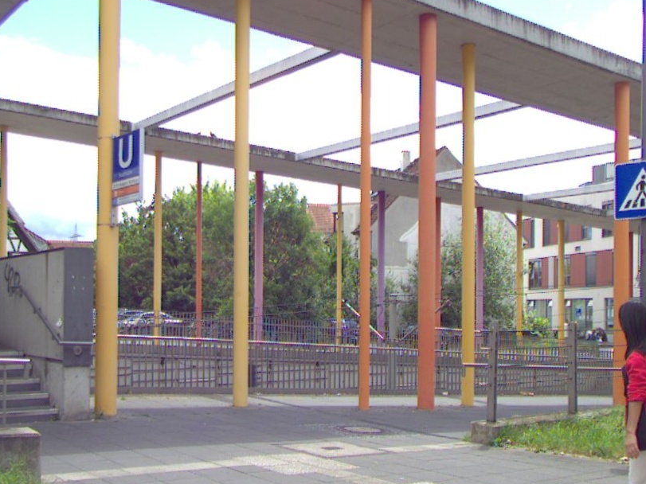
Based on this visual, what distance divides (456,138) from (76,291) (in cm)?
828

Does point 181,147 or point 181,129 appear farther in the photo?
point 181,147

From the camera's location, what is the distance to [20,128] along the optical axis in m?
22.0

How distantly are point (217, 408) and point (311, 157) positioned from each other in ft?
54.1

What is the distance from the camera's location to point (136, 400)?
10537mm

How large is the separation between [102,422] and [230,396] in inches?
114

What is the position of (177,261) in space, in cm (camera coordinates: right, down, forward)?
(-823, 102, 4319)

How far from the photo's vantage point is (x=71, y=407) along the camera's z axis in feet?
29.2

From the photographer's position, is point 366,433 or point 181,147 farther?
point 181,147

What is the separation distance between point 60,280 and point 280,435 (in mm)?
3100

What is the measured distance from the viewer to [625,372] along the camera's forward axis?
5170mm

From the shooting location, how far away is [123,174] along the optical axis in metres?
9.12

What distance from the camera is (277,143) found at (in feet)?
82.3

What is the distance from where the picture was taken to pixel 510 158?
26.2 meters

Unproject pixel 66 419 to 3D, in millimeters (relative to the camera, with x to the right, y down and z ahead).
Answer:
(-2947, 1949, 8601)

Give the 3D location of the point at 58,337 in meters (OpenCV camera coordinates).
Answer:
(-3.08, 1.05, 8.78)

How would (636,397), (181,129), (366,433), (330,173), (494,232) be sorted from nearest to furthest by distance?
1. (636,397)
2. (366,433)
3. (181,129)
4. (330,173)
5. (494,232)

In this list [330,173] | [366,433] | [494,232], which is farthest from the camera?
[494,232]

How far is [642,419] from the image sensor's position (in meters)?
5.00

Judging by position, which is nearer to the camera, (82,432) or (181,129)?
(82,432)

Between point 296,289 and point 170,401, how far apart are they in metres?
24.3

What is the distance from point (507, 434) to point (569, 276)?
67994mm

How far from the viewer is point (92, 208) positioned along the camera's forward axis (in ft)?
31.2
